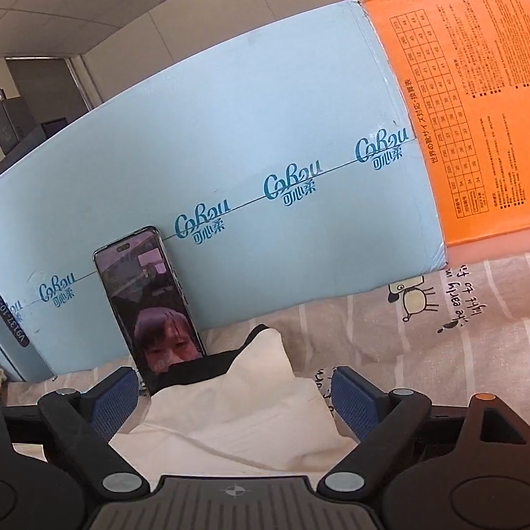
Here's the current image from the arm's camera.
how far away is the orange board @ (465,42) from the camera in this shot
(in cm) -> 26.1 centimetres
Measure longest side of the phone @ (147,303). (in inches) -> 4.8 inches
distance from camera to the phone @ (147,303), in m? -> 0.330 metres
